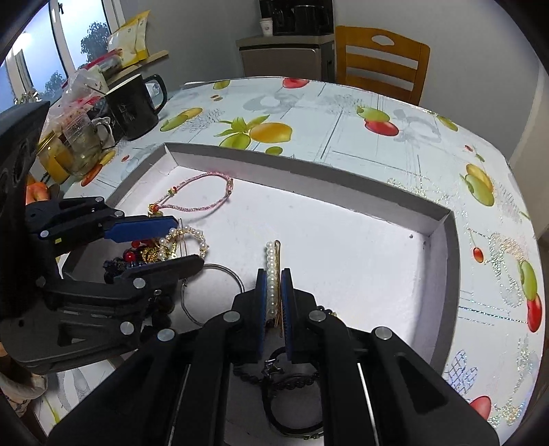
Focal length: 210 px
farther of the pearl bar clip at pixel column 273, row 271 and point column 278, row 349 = The pearl bar clip at pixel column 273, row 271
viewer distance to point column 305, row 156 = 218 millimeters
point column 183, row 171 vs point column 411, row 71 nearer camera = Point column 183, row 171
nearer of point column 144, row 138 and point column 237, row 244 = Point column 237, row 244
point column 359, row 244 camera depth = 147 millimeters
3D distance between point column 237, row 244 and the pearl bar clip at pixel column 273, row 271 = 42 millimeters
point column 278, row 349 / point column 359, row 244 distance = 93 millimeters
